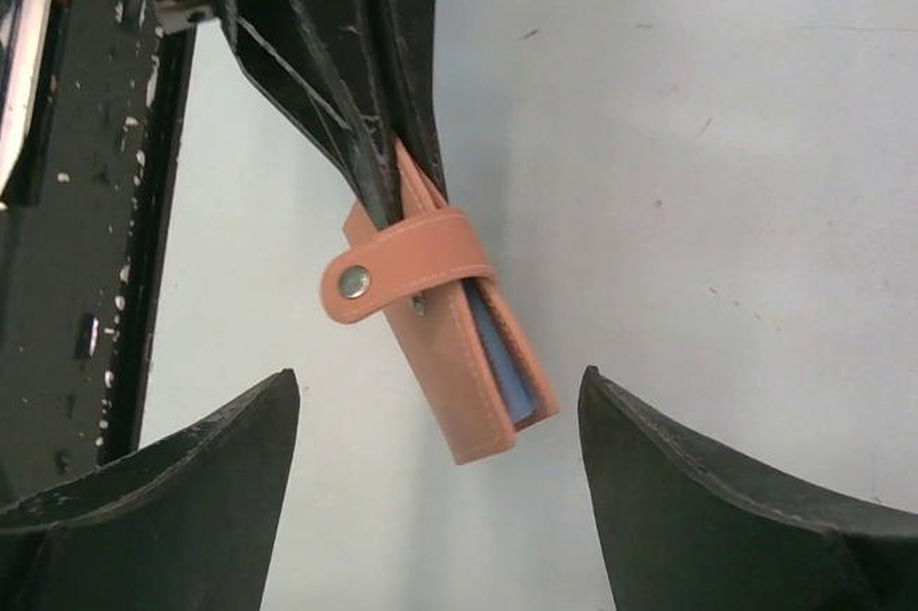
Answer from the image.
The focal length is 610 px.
**I need to line up with the card holder at pixel (x=414, y=271). How far sideways? Give it in mm.**
Roughly 6 millimeters left.

**Given the gripper's current pointing direction, how far ahead of the fingertips is the card holder at pixel (x=414, y=271)? Give it in mm.**
Something like 31 millimeters.

